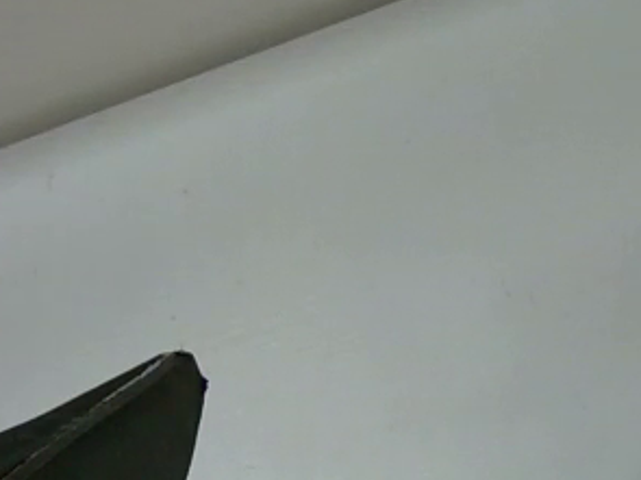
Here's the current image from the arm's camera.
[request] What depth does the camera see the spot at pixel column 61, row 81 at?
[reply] I'd say 566 mm.
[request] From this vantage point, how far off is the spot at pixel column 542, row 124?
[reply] Close to 439 mm.
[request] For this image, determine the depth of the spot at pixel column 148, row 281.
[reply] Somewhere near 482 mm.
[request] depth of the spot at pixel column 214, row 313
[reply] The camera is 453 mm from the spot at pixel column 214, row 313.
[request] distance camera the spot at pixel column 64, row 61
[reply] The camera is 554 mm from the spot at pixel column 64, row 61.
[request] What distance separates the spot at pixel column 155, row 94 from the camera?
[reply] About 564 mm.
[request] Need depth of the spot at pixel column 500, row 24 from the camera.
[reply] The depth is 487 mm.
